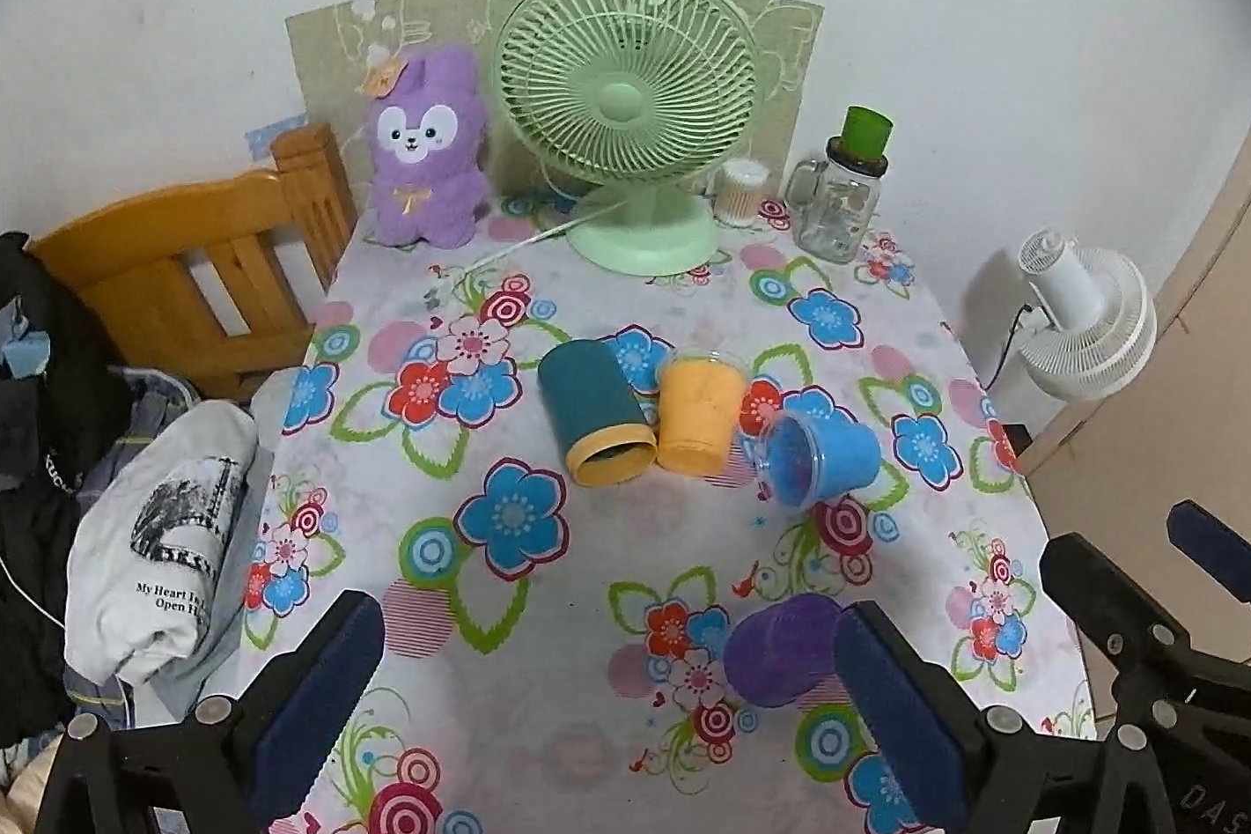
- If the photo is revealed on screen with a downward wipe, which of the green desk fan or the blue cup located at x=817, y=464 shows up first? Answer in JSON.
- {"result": "the green desk fan"}
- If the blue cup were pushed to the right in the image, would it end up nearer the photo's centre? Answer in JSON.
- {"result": "no"}
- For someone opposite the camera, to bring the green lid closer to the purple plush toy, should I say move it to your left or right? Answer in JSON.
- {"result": "right"}
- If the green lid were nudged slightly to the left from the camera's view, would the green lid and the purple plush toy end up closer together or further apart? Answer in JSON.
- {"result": "closer together"}
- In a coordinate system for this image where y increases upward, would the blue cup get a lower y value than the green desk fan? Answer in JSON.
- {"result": "yes"}
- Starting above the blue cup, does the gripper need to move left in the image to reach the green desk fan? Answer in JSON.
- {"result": "yes"}
